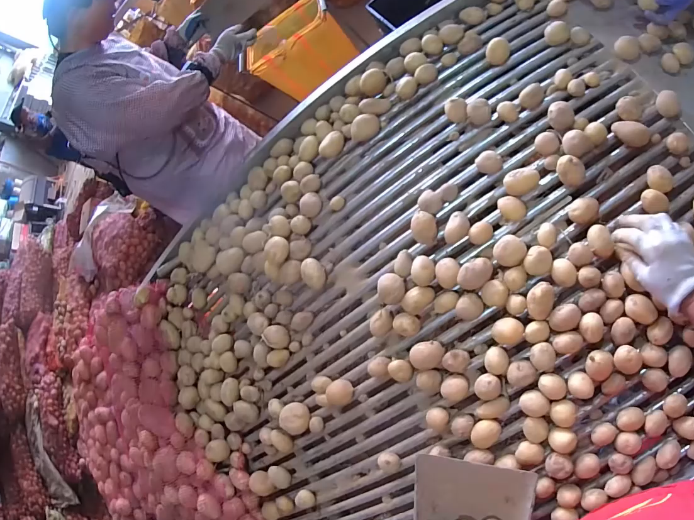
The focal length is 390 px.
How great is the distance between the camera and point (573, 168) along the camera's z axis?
1.507 feet

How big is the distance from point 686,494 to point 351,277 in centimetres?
55.5

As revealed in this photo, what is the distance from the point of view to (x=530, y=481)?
0.391 metres

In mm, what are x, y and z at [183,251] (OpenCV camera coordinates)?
(-370, -21, 806)

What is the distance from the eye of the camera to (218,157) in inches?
36.72

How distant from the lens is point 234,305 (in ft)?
2.344

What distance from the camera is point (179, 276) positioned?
80.5cm

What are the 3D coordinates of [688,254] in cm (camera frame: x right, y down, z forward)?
(37.3, -1.0, 30.4)

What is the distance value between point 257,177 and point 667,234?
0.691 meters

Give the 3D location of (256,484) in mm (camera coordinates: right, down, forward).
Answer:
(-201, 417, 640)

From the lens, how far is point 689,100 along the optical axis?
377 millimetres

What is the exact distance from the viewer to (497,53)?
1.808 ft

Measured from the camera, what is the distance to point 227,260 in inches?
27.79

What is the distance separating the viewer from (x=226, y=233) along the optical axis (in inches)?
29.49

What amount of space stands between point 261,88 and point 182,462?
161.6cm

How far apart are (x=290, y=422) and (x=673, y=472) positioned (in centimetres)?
60.3
